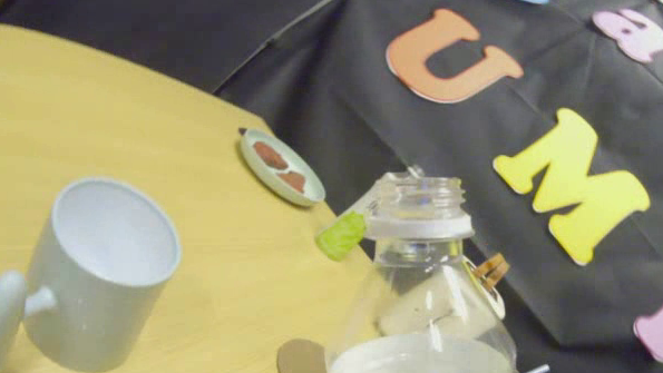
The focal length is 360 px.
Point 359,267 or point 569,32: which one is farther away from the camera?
Point 569,32 sits farther back.
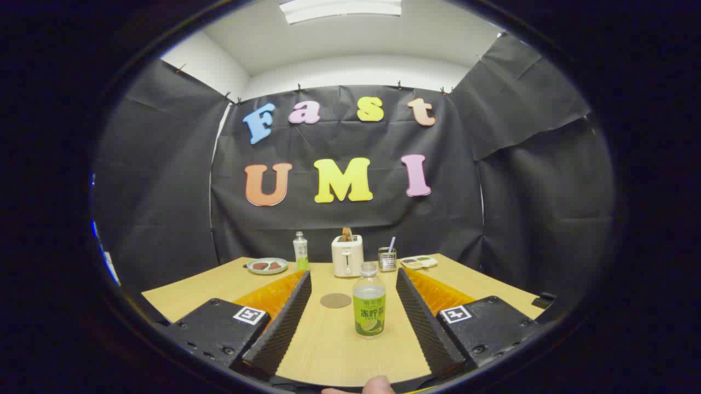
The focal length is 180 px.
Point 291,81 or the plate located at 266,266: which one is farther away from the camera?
Point 291,81 sits farther back.
